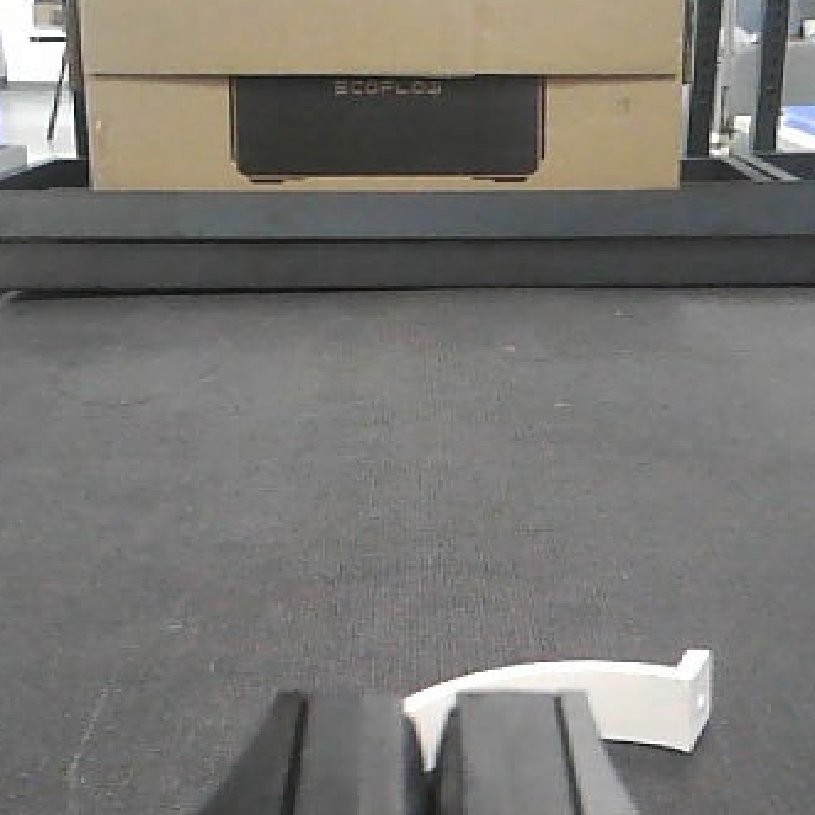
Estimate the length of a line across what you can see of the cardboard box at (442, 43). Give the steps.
True size: about 45.9 cm
Endpoints: (82, 43), (680, 43)
Size in the image = 680 - 82 = 598 px
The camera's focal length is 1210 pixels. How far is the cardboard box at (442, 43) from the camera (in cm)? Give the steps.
Distance from the camera = focal length * true size / size in the image = 1210 * 45.9 / 598 = 92.9 cm
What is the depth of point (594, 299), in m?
0.912
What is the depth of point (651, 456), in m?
0.622
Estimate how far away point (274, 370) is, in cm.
76.3
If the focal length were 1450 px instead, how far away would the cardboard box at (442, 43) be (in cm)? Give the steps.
Distance from the camera = focal length * true size / size in the image = 1450 * 45.9 / 598 = 111.3 cm
